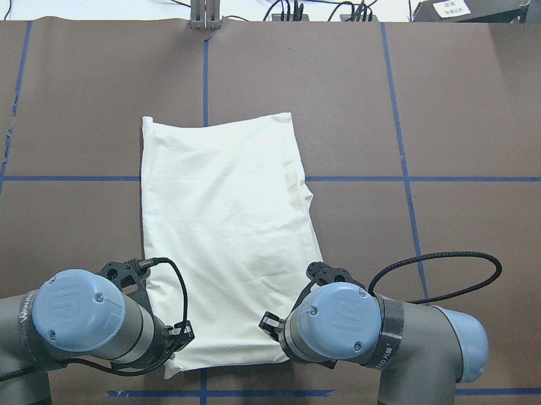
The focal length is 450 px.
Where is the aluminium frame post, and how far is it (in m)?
(204, 15), 0.991 m
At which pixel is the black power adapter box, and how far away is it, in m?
(437, 11), 1.105 m
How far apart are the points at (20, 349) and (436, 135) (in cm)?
87.1
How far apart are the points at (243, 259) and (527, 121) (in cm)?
67.5
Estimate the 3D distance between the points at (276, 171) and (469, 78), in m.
0.49
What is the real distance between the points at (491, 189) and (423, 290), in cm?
26.4
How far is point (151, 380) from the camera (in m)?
0.76
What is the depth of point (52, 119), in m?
0.94
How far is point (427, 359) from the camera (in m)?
0.46
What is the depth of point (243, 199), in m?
0.88
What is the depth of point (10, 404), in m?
0.44
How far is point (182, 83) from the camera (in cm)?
98.1
